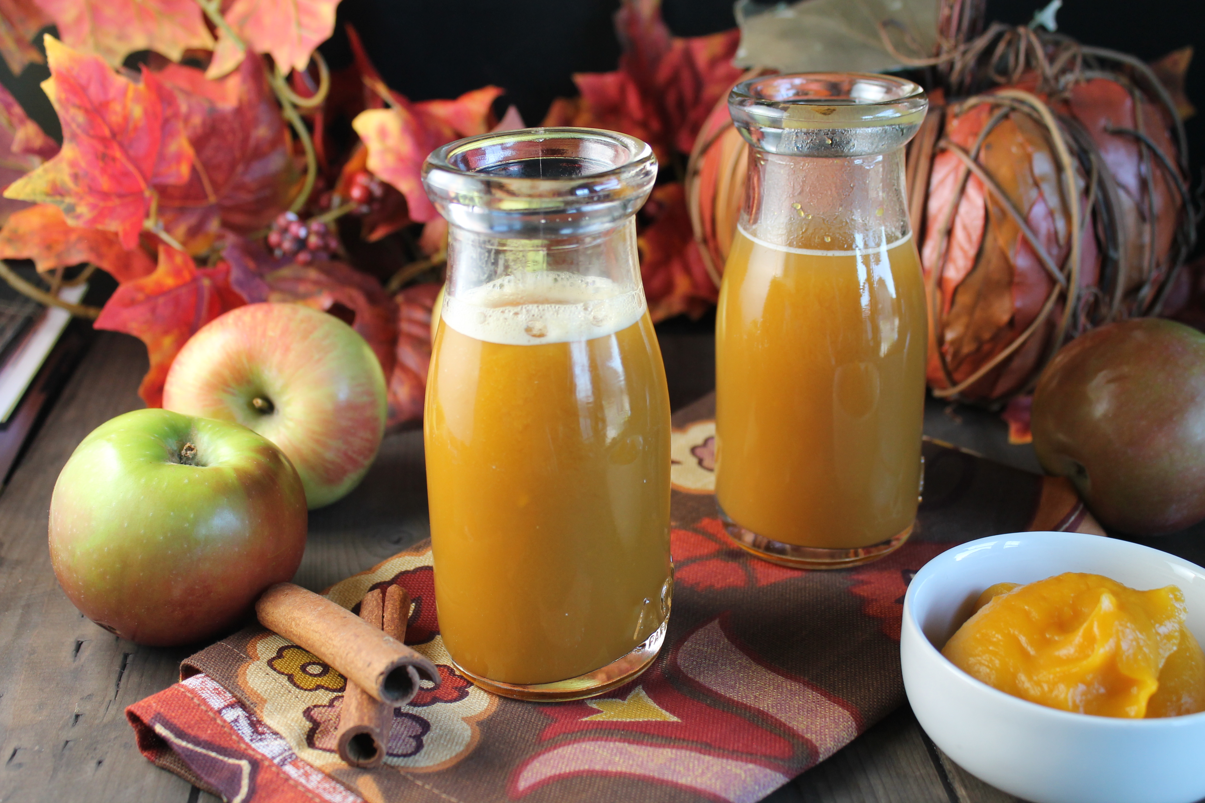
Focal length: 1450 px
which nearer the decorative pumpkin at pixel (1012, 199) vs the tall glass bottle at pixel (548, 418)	The tall glass bottle.
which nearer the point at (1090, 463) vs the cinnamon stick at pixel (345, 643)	The cinnamon stick at pixel (345, 643).
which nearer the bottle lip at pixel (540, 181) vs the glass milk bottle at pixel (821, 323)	The bottle lip.
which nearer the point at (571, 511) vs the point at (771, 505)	The point at (571, 511).
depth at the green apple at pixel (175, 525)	37.8 cm.
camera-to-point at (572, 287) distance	35.0 cm.
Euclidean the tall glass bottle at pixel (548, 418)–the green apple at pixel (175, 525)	10.8 cm.
